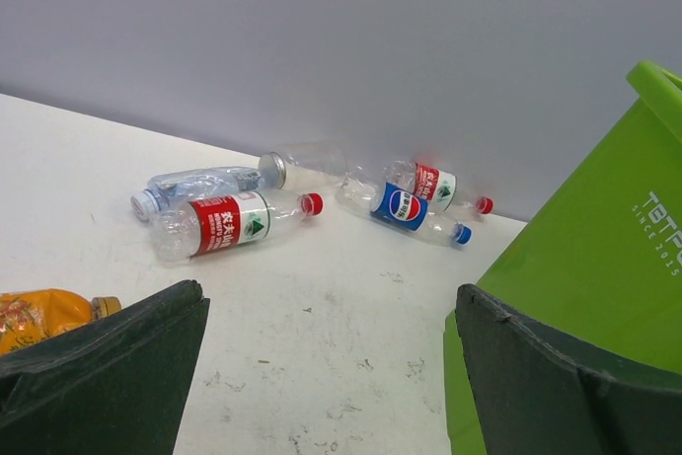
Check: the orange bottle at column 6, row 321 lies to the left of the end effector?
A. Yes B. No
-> A. Yes
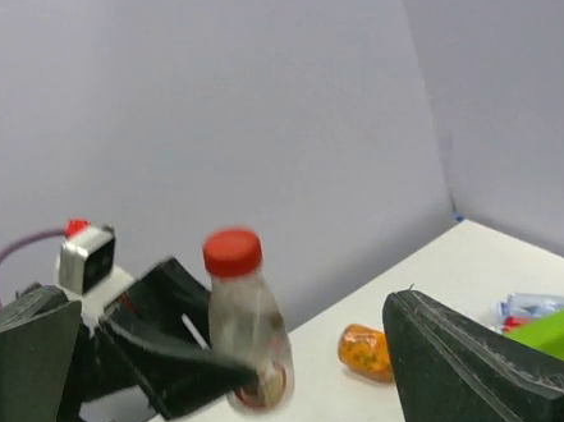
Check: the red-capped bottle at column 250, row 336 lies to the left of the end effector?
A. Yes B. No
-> B. No
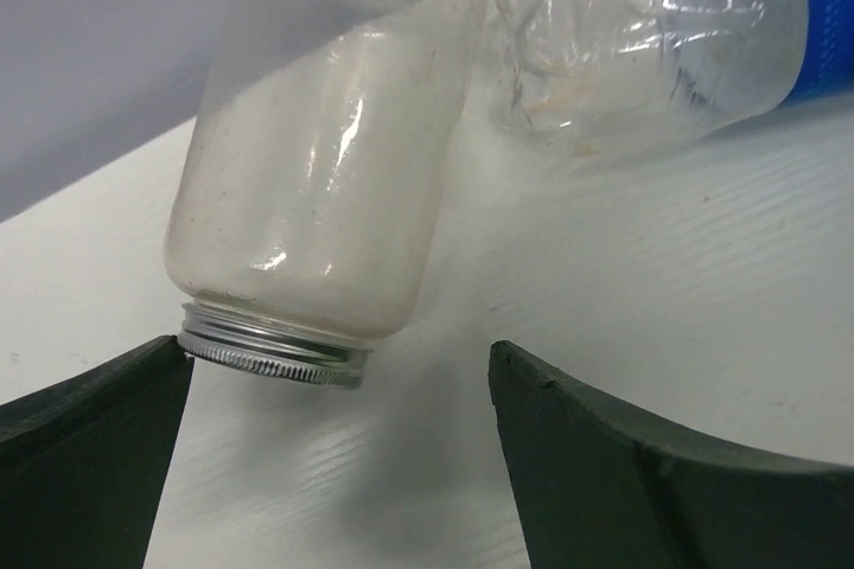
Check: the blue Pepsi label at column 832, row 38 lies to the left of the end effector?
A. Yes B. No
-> B. No
